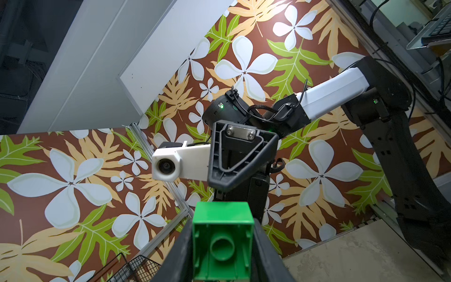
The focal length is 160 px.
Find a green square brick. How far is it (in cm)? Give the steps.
Pixel: (223, 220)
Edge pixels: (192, 240), (252, 240)
Apparent span = 252 - 192 = 60 px
Physical span ~ 2.7 cm
Depth = focal length * physical span / apparent span = 160 * 2.7 / 60 = 7.2 cm
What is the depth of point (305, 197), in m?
0.670
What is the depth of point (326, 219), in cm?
65.9
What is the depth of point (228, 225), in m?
0.074
